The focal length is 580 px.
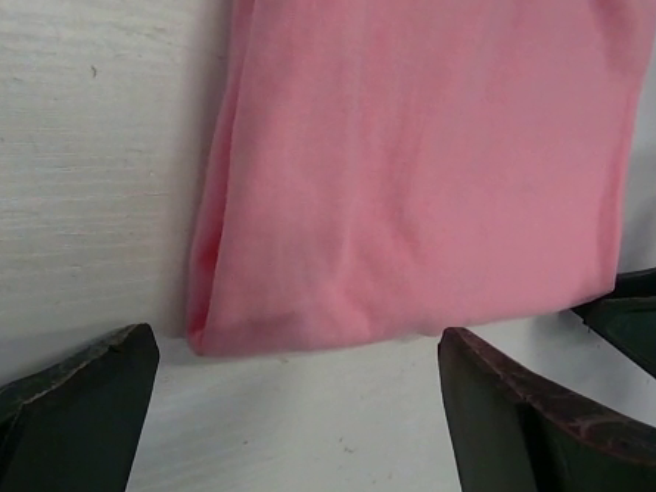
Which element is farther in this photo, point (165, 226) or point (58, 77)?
point (165, 226)

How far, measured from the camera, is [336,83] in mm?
154

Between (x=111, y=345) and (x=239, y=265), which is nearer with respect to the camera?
(x=111, y=345)

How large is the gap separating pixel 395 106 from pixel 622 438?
0.125 meters

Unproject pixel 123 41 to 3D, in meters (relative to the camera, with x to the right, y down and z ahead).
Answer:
(-0.047, -0.046, 0.132)

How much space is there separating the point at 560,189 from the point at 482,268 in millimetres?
63

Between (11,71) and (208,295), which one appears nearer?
(11,71)

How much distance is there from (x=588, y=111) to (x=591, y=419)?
0.212m

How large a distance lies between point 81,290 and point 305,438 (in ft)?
0.328

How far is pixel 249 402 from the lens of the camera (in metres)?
0.181

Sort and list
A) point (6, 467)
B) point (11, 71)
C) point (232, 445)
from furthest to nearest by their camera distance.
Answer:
point (232, 445) → point (11, 71) → point (6, 467)

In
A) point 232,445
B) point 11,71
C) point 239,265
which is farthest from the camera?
point 232,445

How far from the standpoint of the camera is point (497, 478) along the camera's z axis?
0.101 meters

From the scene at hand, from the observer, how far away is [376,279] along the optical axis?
0.611 feet

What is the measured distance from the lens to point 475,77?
0.669ft

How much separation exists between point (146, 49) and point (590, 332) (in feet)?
0.990

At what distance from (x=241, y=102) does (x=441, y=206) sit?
8.9 cm

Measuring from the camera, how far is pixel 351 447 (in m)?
0.220

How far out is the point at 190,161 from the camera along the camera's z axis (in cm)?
15.0

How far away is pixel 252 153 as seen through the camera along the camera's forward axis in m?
0.142

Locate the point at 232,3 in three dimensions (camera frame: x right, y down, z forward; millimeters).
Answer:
(-24, -61, 148)

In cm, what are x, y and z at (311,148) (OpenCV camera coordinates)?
(-0.4, -2.6, 15.3)

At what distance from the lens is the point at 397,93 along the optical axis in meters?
0.178
